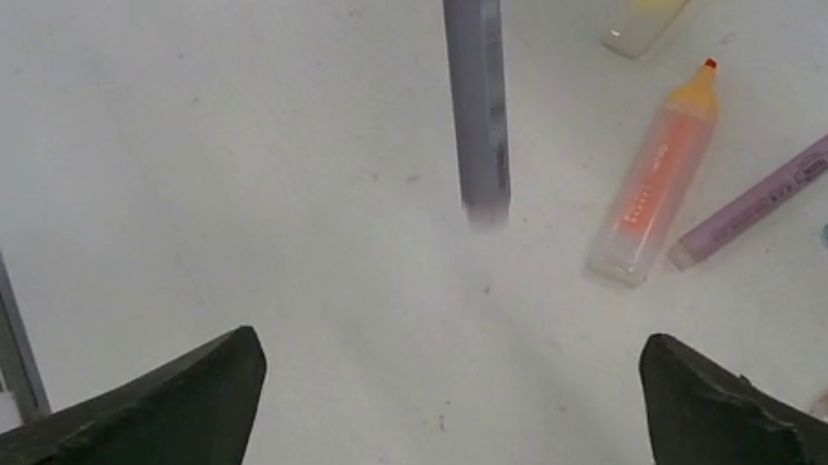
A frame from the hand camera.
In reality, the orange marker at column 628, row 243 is 22 mm wide.
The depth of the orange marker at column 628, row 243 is 277 mm.
